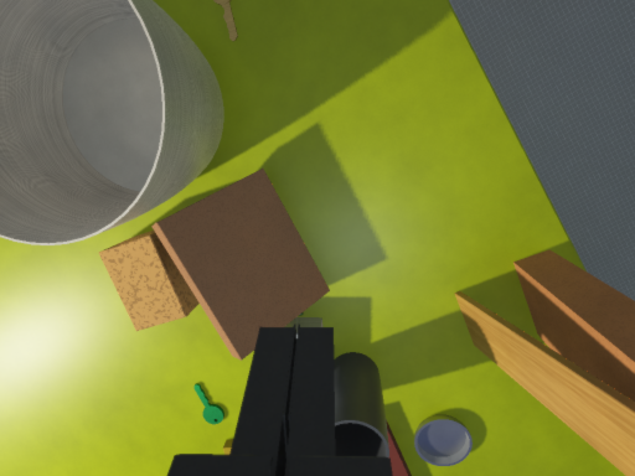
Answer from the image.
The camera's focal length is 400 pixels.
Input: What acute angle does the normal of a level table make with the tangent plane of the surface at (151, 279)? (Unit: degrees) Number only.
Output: 90
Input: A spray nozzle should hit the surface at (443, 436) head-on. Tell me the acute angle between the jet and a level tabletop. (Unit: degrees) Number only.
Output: 90
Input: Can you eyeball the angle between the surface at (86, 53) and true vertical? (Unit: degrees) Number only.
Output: 90
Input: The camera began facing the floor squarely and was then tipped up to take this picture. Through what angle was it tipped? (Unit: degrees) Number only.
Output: 16
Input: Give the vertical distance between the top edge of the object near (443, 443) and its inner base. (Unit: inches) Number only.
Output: 0.3
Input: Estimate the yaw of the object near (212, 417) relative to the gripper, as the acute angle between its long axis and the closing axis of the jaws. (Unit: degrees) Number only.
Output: 74
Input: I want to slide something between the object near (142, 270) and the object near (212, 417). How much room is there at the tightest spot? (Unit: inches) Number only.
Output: 3.5
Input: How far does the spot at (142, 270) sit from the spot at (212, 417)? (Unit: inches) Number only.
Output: 7.3
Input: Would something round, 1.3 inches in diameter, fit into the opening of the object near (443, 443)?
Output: Yes
